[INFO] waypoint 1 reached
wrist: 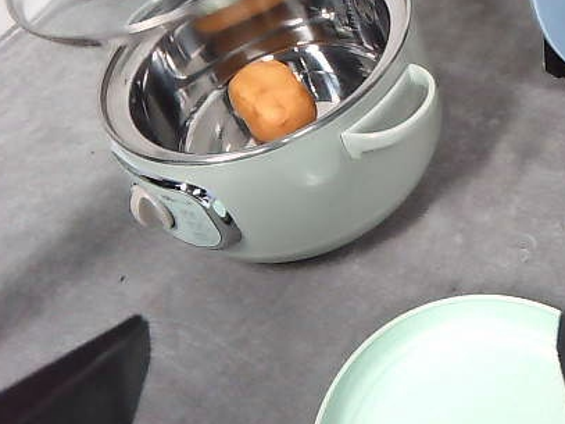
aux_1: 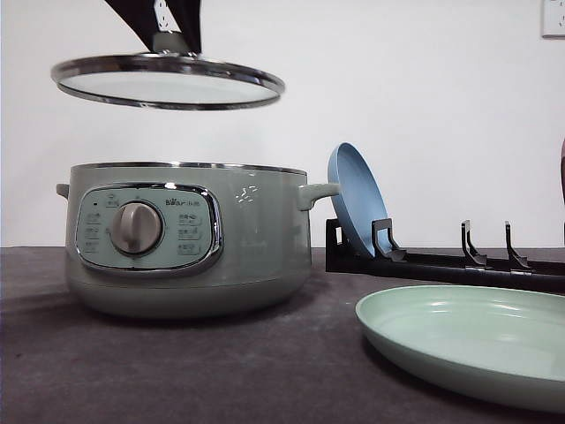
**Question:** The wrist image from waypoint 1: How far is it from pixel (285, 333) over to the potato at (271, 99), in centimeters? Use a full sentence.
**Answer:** The potato at (271, 99) lies at a distance from pixel (285, 333) of about 17.2 centimetres.

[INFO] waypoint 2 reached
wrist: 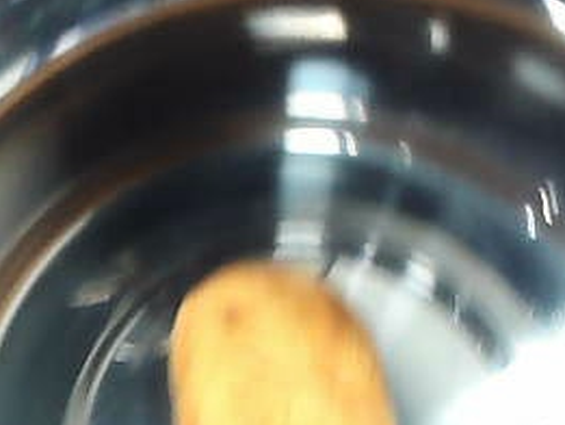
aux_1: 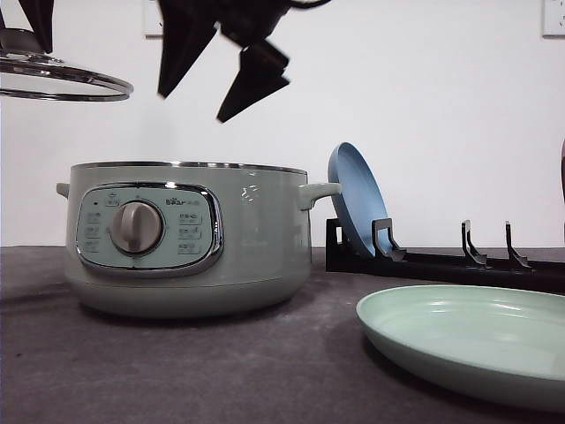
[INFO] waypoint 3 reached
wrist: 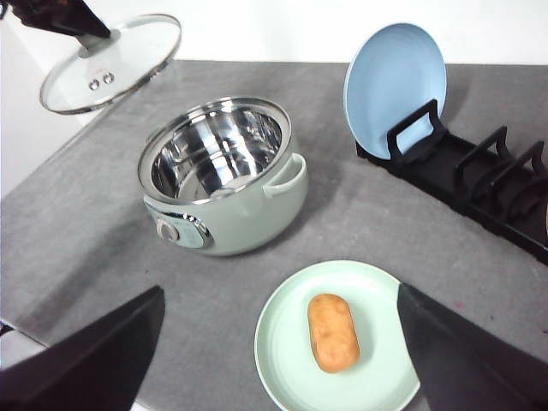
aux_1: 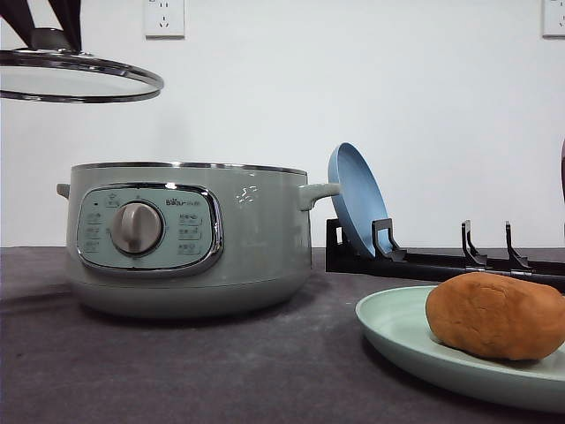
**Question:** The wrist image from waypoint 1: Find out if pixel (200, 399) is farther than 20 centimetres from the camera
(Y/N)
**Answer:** Y

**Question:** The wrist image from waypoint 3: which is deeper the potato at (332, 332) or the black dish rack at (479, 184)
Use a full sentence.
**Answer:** From the camera's viewpoint, the farther of the potato at (332, 332) and the black dish rack at (479, 184) is the black dish rack.

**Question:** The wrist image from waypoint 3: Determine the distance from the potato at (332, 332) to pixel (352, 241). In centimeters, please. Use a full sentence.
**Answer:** The distance of the potato at (332, 332) from pixel (352, 241) is about 17.3 centimetres.

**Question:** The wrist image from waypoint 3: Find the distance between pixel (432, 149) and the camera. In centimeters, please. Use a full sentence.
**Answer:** Pixel (432, 149) is at a depth of 62.9 centimetres.

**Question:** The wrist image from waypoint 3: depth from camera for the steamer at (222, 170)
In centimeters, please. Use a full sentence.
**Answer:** The photo places the steamer at (222, 170) at a depth of 66.3 centimetres.

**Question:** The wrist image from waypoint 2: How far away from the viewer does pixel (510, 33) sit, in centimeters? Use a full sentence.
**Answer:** The distance between the lens and pixel (510, 33) is 21.7 centimetres.

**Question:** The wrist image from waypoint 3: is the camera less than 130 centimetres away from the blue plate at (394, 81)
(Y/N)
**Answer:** Y

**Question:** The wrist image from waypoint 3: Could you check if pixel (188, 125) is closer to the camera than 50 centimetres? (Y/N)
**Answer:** N

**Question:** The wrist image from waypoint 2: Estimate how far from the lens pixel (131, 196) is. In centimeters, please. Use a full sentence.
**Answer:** The distance between the lens and pixel (131, 196) is 24.9 centimetres.

